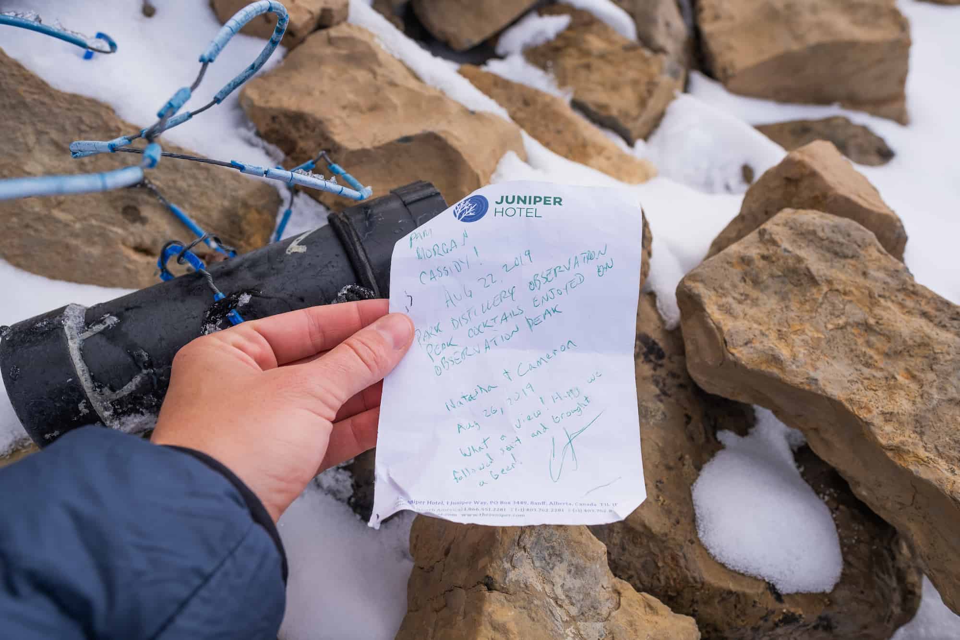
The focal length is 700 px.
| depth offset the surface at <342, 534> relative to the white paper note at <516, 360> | 0.066 m. |
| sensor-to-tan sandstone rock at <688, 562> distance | 0.390 m. |
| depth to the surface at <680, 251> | 0.514 m. |
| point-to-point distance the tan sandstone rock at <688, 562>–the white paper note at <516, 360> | 0.154 m. |
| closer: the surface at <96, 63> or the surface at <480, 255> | The surface at <480, 255>. |
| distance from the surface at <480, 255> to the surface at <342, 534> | 0.191 m. |
